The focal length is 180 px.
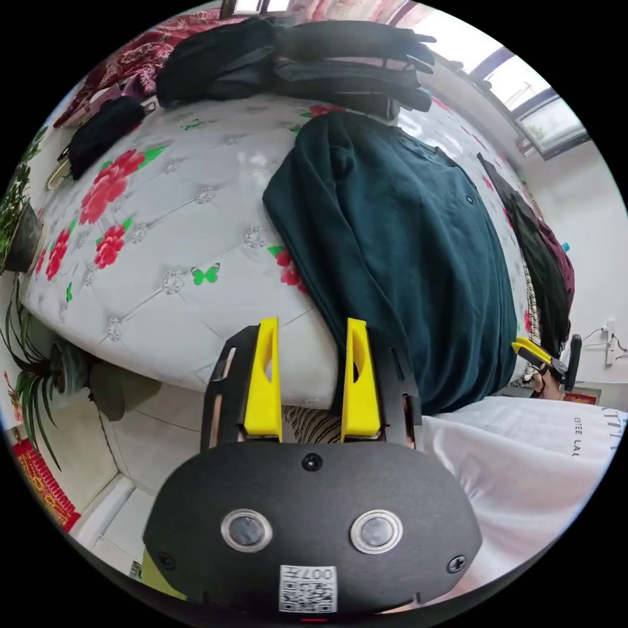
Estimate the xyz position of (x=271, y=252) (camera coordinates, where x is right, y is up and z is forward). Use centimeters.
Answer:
(-5.3, 7.9, 20.2)

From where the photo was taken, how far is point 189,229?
0.600ft

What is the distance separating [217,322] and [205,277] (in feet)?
0.179

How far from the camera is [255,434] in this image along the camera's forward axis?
6.1cm

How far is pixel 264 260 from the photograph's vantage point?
20.0 centimetres

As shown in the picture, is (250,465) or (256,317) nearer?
(250,465)

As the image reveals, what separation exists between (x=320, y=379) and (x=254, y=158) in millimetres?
326

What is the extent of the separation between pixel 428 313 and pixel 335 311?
13.8cm

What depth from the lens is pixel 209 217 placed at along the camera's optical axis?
19.0 cm

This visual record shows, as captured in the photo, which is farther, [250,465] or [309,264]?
[309,264]

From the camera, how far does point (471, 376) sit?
23.2cm

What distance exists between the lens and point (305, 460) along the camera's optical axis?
1.91 inches

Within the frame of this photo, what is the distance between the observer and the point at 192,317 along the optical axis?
175 mm

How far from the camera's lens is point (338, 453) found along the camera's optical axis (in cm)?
4.9

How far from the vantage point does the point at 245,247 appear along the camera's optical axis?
0.196 m

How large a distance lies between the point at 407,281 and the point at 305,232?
0.477 ft

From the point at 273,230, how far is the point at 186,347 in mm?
168

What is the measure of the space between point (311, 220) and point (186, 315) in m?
0.180

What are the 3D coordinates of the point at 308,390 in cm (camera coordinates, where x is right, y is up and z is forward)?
(-0.9, -8.0, 20.2)

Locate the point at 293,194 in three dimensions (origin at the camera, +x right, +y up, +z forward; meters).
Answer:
(-0.029, 0.159, 0.201)
